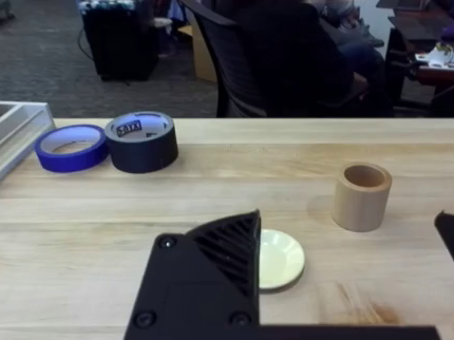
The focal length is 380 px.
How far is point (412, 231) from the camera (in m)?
0.431
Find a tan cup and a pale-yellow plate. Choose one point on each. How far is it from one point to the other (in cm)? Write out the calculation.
Tan cup: at (361, 197), depth ≈ 40.3 cm
Pale-yellow plate: at (277, 259), depth ≈ 39.1 cm
Difference across the image ≈ 10.9 cm
Depth difference = 40.3 − 39.1 = 1.2 cm
Straight-line distance = √(difference across the image² + depth difference²) = √(10.9² + 1.2²) = 11.0 cm
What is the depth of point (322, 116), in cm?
124.4
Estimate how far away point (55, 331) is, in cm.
33.0
